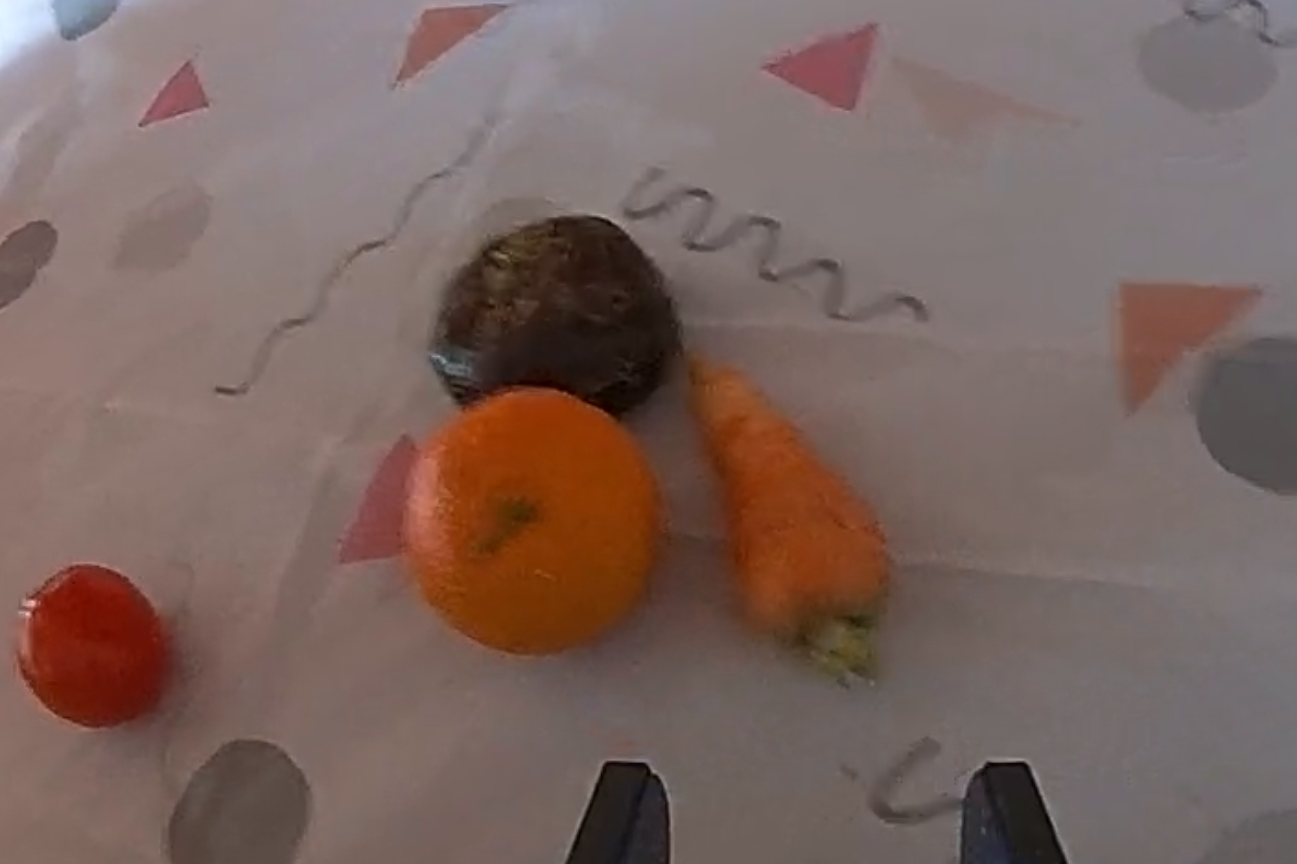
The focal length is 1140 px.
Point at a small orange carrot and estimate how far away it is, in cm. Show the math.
Position in the image: (811, 548)
Endpoints: (728, 528), (859, 497)
Size in the image = √((859 − 728)² + (528 − 497)²) = 135 px
True size ≈ 1.9 cm
Distance = focal length × true size ÷ size in the image = 1140 × 1.9 ÷ 135 = 16.0 cm
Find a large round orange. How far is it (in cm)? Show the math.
Position in the image: (535, 507)
Endpoints: (533, 389), (533, 653)
Size in the image = 653 − 389 = 264 px
True size ≈ 3.8 cm
Distance = focal length × true size ÷ size in the image = 1140 × 3.8 ÷ 264 = 16.4 cm
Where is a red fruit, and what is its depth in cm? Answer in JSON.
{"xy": [94, 649], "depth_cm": 16.8}
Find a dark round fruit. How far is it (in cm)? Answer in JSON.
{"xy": [564, 308], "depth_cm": 18.1}
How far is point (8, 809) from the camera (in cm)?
17.4
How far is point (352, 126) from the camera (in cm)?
24.5
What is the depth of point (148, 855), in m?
0.167
